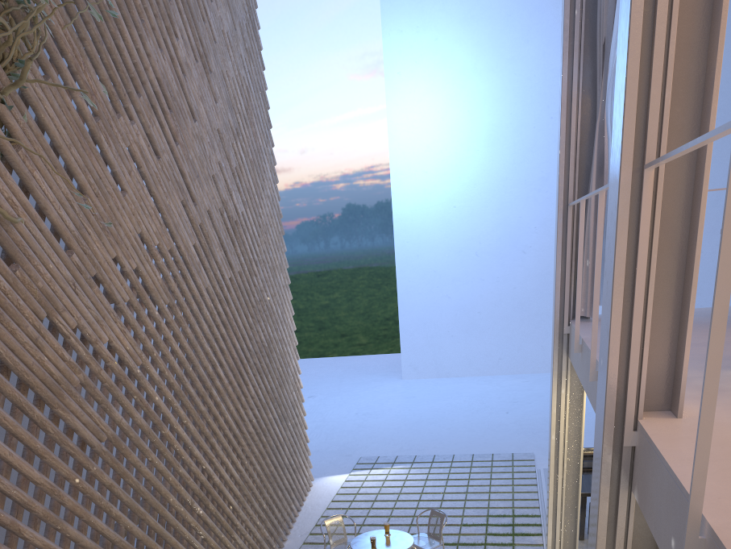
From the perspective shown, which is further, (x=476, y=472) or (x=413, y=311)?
(x=413, y=311)

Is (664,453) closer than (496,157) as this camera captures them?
Yes

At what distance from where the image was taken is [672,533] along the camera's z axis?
1053 mm

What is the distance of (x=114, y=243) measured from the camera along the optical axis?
2437mm

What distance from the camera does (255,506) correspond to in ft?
11.9

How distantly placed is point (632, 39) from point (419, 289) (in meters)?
8.27

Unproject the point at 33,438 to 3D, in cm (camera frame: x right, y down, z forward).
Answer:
(-87, 40, 170)

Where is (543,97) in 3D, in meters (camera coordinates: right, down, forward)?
(2.11, -1.93, 9.29)

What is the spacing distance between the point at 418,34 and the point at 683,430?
28.6 feet

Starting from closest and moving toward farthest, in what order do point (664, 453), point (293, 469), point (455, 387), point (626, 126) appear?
point (664, 453) < point (626, 126) < point (293, 469) < point (455, 387)

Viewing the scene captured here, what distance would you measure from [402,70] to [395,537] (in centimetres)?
720

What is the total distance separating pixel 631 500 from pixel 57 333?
1670 mm

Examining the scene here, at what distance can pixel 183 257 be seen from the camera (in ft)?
10.3

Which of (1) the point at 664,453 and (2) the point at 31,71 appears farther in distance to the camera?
(2) the point at 31,71

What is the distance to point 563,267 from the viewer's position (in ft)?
10.7

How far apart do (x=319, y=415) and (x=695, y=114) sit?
6829 mm

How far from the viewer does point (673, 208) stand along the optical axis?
1477 millimetres

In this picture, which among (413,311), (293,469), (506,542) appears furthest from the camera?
(413,311)

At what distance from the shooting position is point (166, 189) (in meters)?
3.05

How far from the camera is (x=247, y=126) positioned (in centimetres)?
465

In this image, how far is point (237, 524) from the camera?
10.6 feet

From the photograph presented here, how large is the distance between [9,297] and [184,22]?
2.19m

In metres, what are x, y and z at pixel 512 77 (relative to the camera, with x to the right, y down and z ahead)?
(1.74, -2.14, 9.35)
